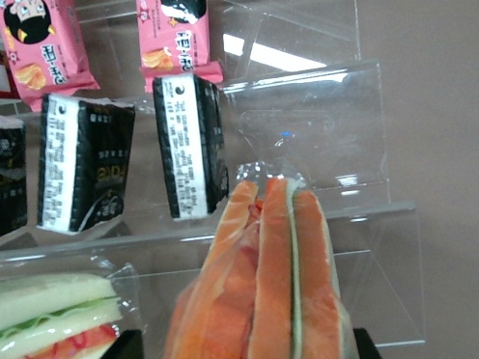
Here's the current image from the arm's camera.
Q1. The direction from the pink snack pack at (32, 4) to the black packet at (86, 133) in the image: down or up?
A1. down

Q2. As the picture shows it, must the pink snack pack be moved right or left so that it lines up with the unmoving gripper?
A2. right

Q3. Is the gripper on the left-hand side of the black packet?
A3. no

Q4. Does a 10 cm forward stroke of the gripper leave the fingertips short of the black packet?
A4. no

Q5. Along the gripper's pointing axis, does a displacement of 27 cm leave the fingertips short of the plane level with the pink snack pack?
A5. no

